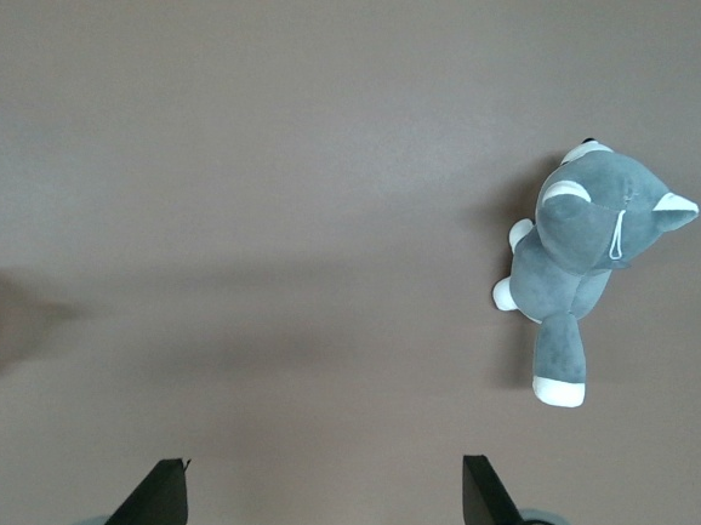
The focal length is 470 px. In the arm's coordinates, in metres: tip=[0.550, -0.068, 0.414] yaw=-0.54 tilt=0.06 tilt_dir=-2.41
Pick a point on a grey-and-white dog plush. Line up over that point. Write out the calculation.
Grey-and-white dog plush: pixel (583, 260)
Where the gripper would land: (349, 283)
Error right in the picture ≈ 0.227 m
Error up in the picture ≈ 0.039 m
Picture right, in the arm's axes = (cos(yaw), sin(yaw)) = (cos(-0.54), sin(-0.54)) = (0.858, -0.514)
Picture up, in the arm's axes = (-sin(yaw), cos(yaw)) = (0.514, 0.858)
Move = error right · picture right + error up · picture up = 0.227 · (0.858, -0.514) + 0.039 · (0.514, 0.858) = (0.215, -0.083) m
Goal = tip + move = (0.550, -0.068) + (0.215, -0.083) = (0.765, -0.151) m
Distance to move = √(0.215² + (-0.083)²) = 0.230 m
Lined up before moving (within 0.02 m)? 0.230 ≥ 0.02, so no
